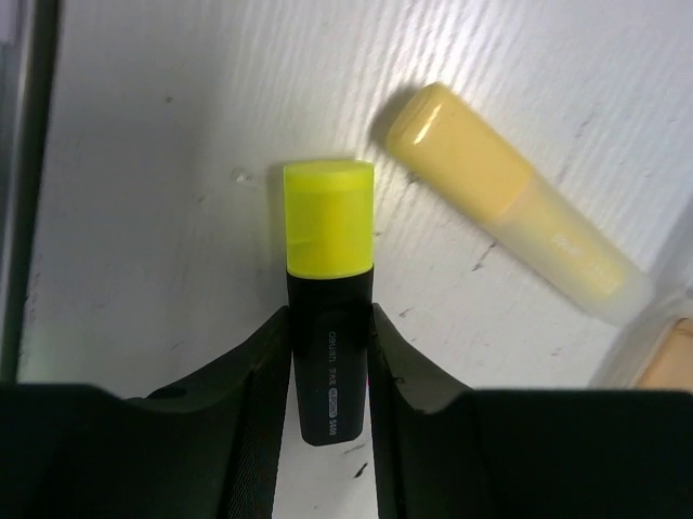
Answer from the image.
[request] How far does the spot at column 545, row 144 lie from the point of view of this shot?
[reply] approximately 13.7 cm
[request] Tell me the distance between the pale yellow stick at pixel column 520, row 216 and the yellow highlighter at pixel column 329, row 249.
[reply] approximately 6.0 cm
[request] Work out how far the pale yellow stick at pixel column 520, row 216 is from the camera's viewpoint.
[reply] approximately 12.9 cm
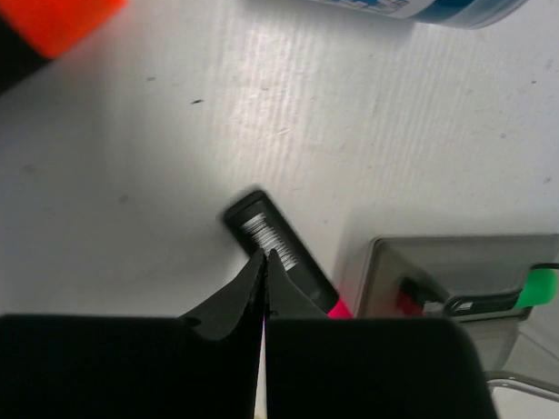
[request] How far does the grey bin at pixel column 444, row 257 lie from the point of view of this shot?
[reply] approximately 18.0 cm
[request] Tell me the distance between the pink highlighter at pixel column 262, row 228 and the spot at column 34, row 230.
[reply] approximately 9.3 cm
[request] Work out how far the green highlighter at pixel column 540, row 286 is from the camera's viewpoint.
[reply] approximately 22.4 cm
